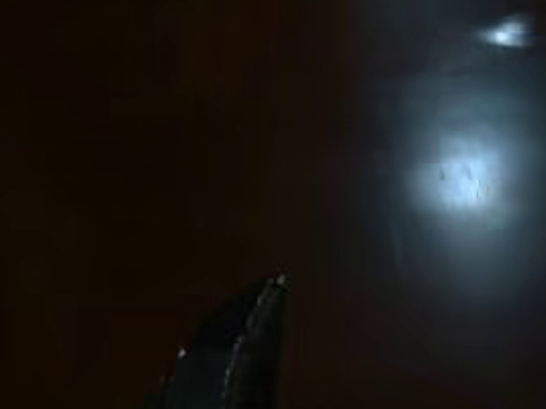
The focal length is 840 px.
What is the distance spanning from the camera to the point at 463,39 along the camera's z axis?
0.323 metres

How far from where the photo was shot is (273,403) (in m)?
0.098

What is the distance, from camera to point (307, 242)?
0.830 feet

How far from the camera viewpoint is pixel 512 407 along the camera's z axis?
201 millimetres

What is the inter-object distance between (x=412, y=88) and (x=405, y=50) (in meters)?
0.027

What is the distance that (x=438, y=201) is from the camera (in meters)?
0.258

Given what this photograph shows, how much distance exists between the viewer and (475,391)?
206 millimetres

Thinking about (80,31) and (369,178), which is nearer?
(369,178)

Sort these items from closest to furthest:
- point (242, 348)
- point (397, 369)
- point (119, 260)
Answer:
point (242, 348), point (397, 369), point (119, 260)

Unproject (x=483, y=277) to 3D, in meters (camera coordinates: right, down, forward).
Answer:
(0.060, 0.021, 0.233)

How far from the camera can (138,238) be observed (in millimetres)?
264

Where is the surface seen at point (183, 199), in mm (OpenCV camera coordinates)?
(-28, -2, 275)

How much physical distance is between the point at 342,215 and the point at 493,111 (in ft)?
0.238

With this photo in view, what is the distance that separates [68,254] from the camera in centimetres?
26.4

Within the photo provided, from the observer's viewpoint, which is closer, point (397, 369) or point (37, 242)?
point (397, 369)

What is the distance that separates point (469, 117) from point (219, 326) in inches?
8.23

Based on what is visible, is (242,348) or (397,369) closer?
(242,348)

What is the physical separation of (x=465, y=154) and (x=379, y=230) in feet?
0.147

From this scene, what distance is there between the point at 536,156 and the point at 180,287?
0.398ft

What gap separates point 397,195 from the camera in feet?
0.859

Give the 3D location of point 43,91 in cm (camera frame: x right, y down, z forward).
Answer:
(-8.7, -4.4, 33.4)

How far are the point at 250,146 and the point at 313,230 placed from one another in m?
0.049

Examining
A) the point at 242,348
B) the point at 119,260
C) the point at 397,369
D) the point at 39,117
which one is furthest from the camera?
the point at 39,117
